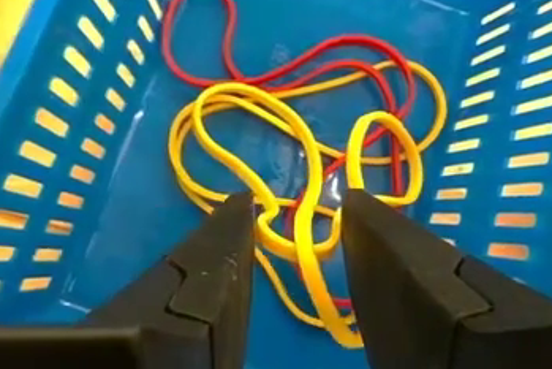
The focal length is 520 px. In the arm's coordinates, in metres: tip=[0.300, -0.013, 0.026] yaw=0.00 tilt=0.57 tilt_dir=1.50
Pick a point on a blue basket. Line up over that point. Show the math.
Blue basket: pixel (421, 24)
Spot straight below the gripper: (296, 226)
Gap right in the picture ≈ 0.041 m
Gap up in the picture ≈ 0.063 m
Picture right, in the arm's axes = (cos(yaw), sin(yaw)) = (cos(0.00), sin(0.00)) = (1.000, 0.000)
Picture up, in the arm's axes = (-sin(yaw), cos(yaw)) = (0.000, 1.000)
Move = gap right × picture right + gap up × picture up = 0.041 × (1.000, 0.000) + 0.063 × (0.000, 1.000) = (0.041, 0.063) m
Target = tip + move = (0.300, -0.013) + (0.041, 0.063) = (0.341, 0.050) m
Length of the move = √(0.041² + 0.063²) = 0.075 m
Lined up to begin with (within 0.02 m)? 0.075 ≥ 0.02, so no
